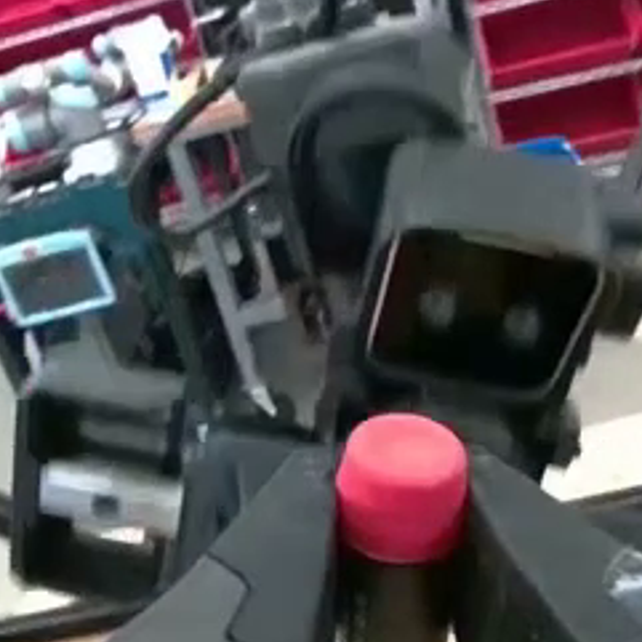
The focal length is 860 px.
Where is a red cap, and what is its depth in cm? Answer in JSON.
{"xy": [400, 483], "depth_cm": 8.6}
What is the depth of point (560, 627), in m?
0.064
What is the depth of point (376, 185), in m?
0.232
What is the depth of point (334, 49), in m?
0.226
